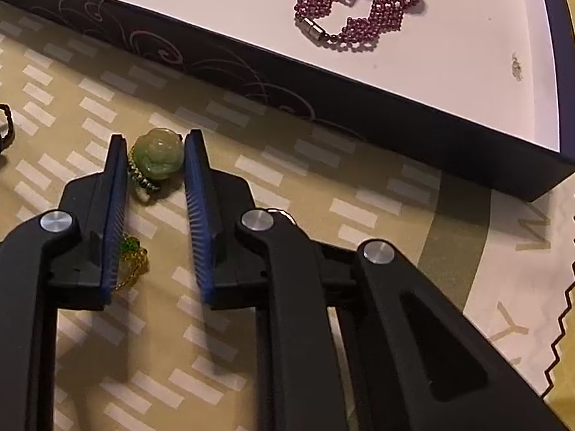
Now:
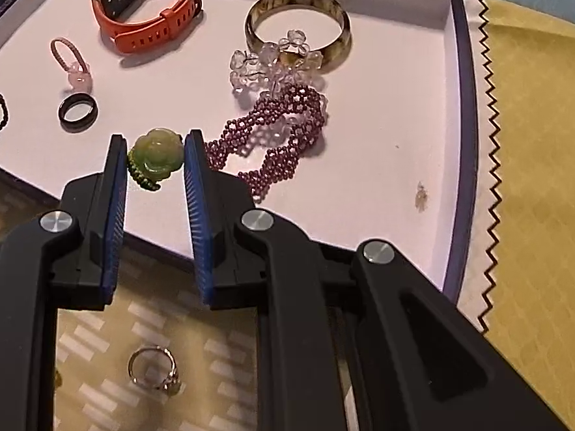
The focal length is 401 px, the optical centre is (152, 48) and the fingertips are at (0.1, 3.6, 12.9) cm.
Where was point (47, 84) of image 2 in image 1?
out of view
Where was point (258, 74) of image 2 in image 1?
out of view
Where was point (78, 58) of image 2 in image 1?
out of view
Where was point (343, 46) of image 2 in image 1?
out of view
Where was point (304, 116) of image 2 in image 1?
out of view
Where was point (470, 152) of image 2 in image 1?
[561, 33]
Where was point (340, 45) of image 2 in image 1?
out of view
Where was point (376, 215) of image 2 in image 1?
[479, 77]
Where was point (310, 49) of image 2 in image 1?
out of view
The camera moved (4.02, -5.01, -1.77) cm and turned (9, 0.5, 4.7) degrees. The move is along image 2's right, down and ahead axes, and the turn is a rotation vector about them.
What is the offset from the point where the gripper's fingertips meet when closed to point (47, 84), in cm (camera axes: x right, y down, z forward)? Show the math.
In image 1: out of view, so can't triangulate
Estimated depth ≈ 24.6 cm
Right of the camera ≈ -6.6 cm
Down from the camera ≈ 2.3 cm
From the fingertips = (right, down, depth) - fingertips = (-6.6, 2.3, 24.6) - (0.1, 3.6, 12.9) = (-6.7, -1.3, 11.7) cm
If I closed now, would that point be between the fingertips? no
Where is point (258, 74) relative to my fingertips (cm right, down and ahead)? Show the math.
In image 1: out of view, so can't triangulate
Estimated depth ≈ 19.5 cm
Right of the camera = (x - centre x) · depth / focal length = (258 - 152) · 19.5 / 401 = 5.2 cm
Down from the camera = (y - centre y) · depth / focal length = (74 - 48) · 19.5 / 401 = 1.3 cm
From the fingertips = (right, down, depth) - fingertips = (5.2, 1.3, 19.5) - (0.1, 3.6, 12.9) = (5.1, -2.3, 6.6) cm
If I closed now, would that point be between the fingertips? no
